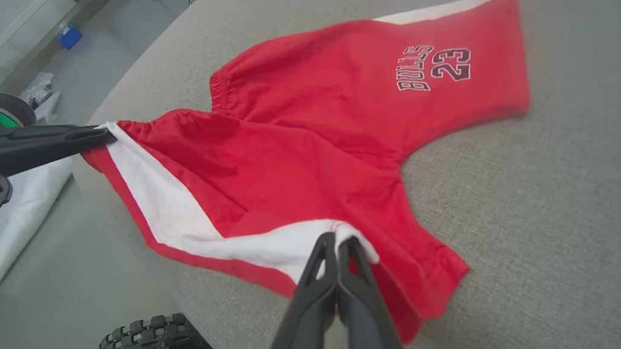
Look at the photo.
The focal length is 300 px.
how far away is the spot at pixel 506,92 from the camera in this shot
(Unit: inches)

8.2 inches.

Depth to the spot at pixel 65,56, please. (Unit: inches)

76.3 inches.

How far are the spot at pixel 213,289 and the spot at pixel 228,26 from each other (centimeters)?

38.5 centimeters.

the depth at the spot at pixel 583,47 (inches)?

8.5 inches.

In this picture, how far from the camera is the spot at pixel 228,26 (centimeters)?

47.2 centimeters.

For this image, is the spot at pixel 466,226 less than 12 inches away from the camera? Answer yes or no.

Yes.

